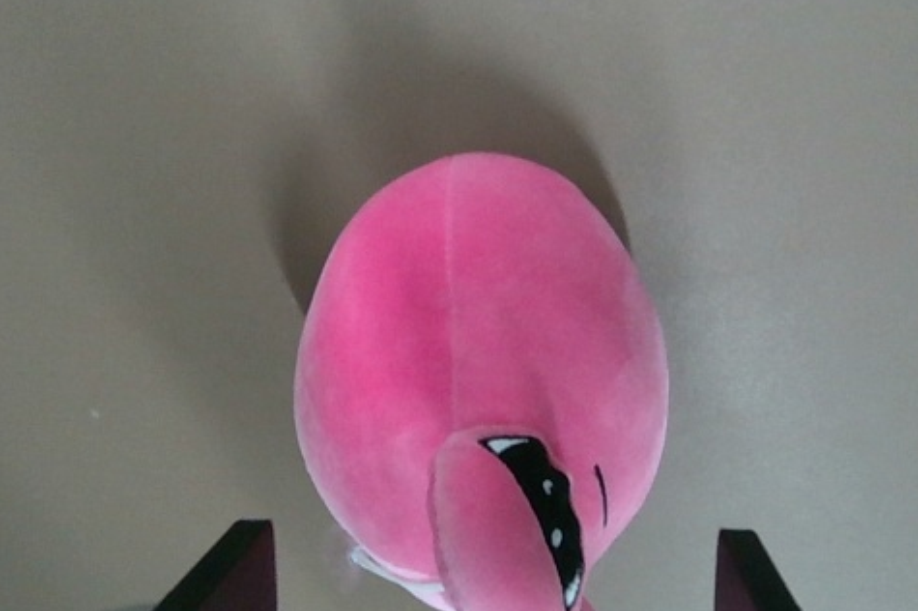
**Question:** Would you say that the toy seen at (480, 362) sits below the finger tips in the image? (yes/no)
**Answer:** no

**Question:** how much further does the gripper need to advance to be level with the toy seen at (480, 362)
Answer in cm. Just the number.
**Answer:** 6.0

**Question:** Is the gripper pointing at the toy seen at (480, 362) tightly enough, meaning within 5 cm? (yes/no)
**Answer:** yes

